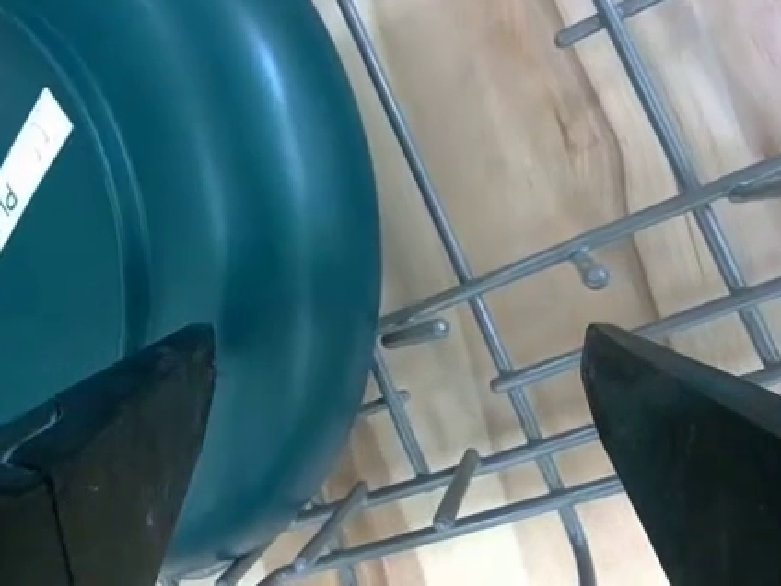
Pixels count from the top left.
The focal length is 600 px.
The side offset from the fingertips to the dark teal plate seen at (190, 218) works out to 4cm to the left.
